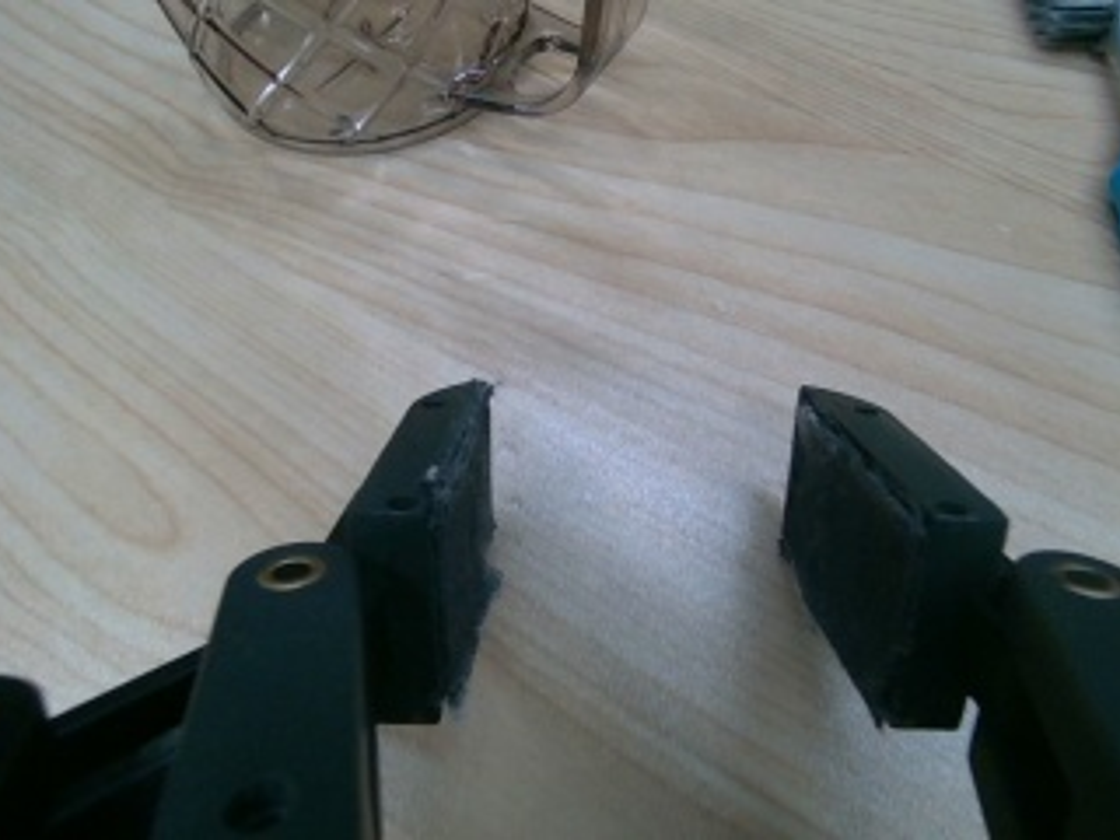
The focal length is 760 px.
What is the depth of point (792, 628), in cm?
10.3
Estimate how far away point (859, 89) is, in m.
0.16
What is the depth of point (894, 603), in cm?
7.1
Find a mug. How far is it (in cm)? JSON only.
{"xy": [341, 75], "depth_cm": 13.6}
